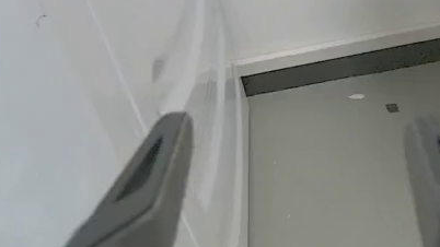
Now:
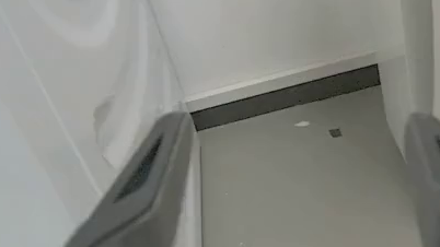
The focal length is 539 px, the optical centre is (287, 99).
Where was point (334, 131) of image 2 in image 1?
[391, 106]
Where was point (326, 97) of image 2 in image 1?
[387, 70]
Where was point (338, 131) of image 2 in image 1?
[395, 106]
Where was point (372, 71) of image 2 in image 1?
out of view
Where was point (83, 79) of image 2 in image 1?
[142, 27]
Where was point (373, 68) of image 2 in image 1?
out of view
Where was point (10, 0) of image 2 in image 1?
out of view
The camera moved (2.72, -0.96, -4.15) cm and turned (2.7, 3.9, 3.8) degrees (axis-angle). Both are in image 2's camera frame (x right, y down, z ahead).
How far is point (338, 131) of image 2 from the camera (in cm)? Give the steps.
Match in image 1: (395, 106)
Lens distortion: small
Without the rotation = (395, 106) rotated by (-2.7, -3.9, -3.8) degrees = (358, 125)
Shift in x = 358 - 338 = 20 px
Pixels from centre = 358 - 287 = 71 px
Depth = (focal length * move right - pixels from centre * move ahead) / shift = (539 * 2.72 - 71 * (-4.15)) / 20 = (1466.08 - (-294.65)) / 20 = 1760.73 / 20 = 88.0 cm
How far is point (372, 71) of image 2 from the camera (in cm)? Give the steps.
Match in image 1: out of view, so can't triangulate
Depth by eye ≈ 92.3 cm
